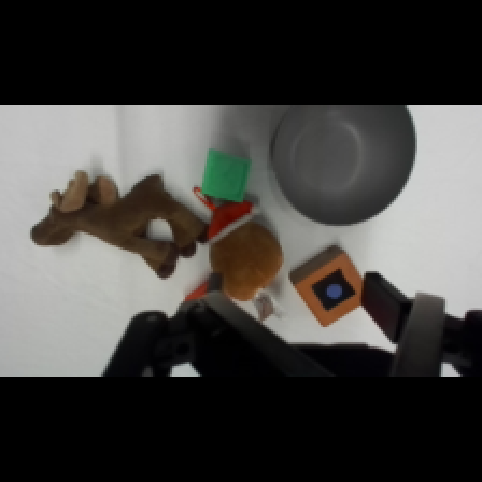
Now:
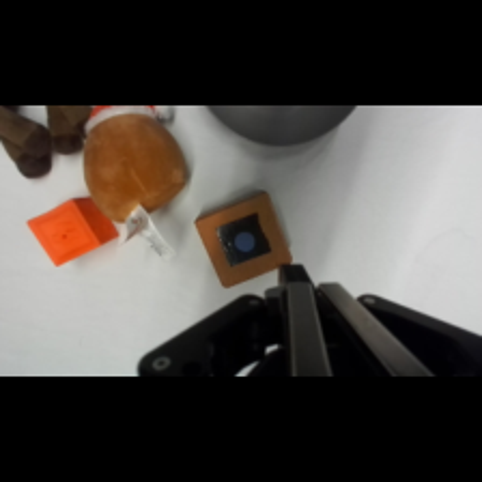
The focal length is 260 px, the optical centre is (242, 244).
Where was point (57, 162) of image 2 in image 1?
[179, 263]
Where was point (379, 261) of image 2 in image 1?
[438, 276]
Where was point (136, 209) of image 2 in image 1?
[259, 291]
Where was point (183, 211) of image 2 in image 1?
[277, 274]
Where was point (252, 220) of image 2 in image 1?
[337, 274]
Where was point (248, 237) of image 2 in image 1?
[336, 287]
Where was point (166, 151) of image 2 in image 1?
[272, 246]
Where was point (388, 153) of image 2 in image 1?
[429, 194]
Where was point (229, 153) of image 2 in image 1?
[304, 225]
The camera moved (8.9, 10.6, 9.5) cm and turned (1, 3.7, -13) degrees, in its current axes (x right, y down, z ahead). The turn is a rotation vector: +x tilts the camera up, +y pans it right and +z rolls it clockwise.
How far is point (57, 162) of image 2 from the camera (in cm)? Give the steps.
Match in image 1: (179, 263)
Lens distortion: small
Without the rotation = (179, 263) rotated by (-1, -3.7, 13) degrees = (158, 251)
Parallax in x = 158 - 57 = 101 px
Pixels from centre = 158 - 242 = -84 px
Depth = (focal length · move right - pixels from centre · move ahead) / parallax = (260 · 8.9 - (-84) · 9.5) / 101 = (2314 - (-798)) / 101 = 3112 / 101 = 30.8 cm
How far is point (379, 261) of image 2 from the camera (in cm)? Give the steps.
Match in image 1: (438, 276)
Lens distortion: small
Without the rotation = (438, 276) rotated by (-1, -3.7, 13) degrees = (402, 319)
Parallax in y = 319 - 261 = 58 px
Pixels from centre = 319 - 244 = 75 px
Depth = (focal length · move down - pixels from centre · move ahead) / parallax = (260 · 10.6 - 75 · 9.5) / 58 = (2756 - 712.5) / 58 = 2043.5 / 58 = 35.2 cm
